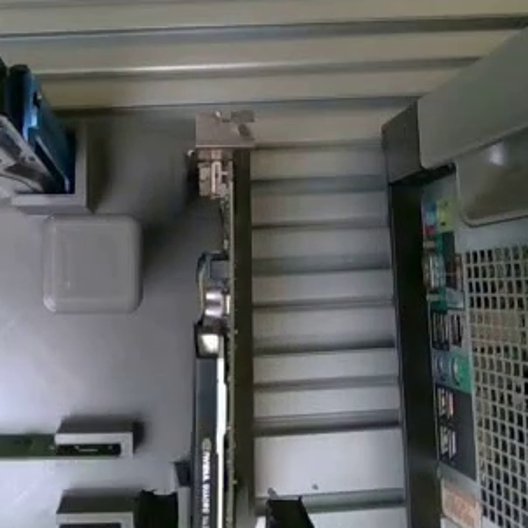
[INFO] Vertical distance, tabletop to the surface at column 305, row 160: 0 centimetres
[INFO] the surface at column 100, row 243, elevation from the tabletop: 15 centimetres
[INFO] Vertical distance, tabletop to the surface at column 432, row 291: 3 centimetres
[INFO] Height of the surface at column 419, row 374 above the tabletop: 2 centimetres
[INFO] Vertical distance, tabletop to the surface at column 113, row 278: 15 centimetres
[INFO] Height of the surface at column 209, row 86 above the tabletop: 0 centimetres
